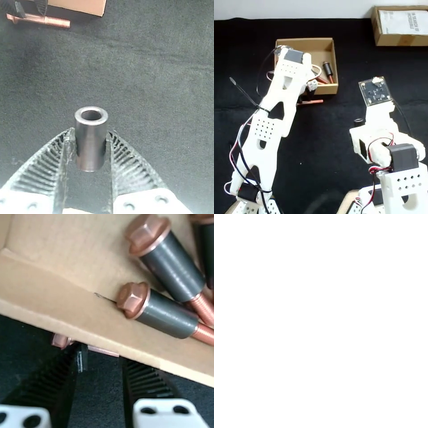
Does the upright grey sleeve at x=91, y=136 lie beyond 80 millimetres of the camera? Write 1 for yes and 0 for no. 1
Does the bolt at x=38, y=21 lie beyond 370 millimetres of the camera? Write 1 for yes and 0 for no. 0
Does pixel x=156, y=199 lie beyond 40 millimetres of the camera? Write 1 for yes and 0 for no. 1
